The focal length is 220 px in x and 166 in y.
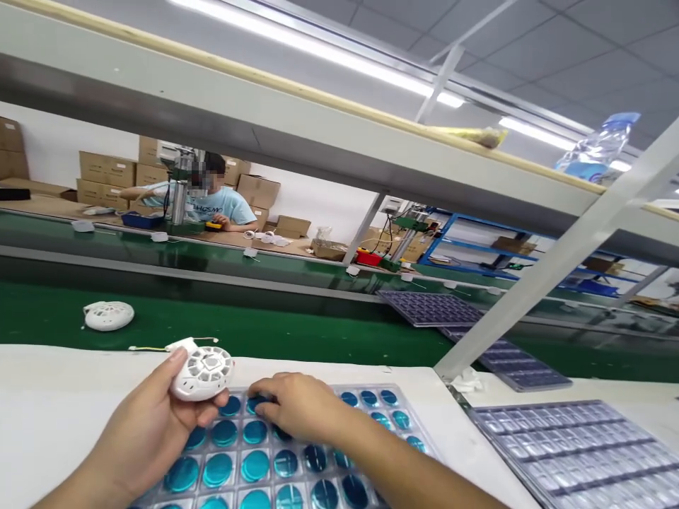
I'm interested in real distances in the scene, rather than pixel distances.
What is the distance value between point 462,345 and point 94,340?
0.684 metres

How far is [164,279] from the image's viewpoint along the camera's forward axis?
93.6 centimetres

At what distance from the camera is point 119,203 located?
2131mm

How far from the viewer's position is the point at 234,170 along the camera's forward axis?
203.5 cm

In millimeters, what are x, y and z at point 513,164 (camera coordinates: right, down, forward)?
(206, -143, 303)

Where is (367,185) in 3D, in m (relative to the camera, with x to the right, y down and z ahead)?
(0.103, -0.356, 0.891)

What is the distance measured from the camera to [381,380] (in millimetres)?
429

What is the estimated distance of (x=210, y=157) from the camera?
2.820ft

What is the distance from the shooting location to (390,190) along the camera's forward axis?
3.094ft

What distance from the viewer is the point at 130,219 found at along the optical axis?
0.825 meters

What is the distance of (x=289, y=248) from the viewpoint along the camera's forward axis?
3.692ft

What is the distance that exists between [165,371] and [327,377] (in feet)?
0.923

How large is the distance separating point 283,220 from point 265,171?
0.819 meters

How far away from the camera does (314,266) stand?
1140 mm

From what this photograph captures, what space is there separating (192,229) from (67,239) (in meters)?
0.413

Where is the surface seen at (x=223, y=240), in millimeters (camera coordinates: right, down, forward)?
(-535, -89, 955)
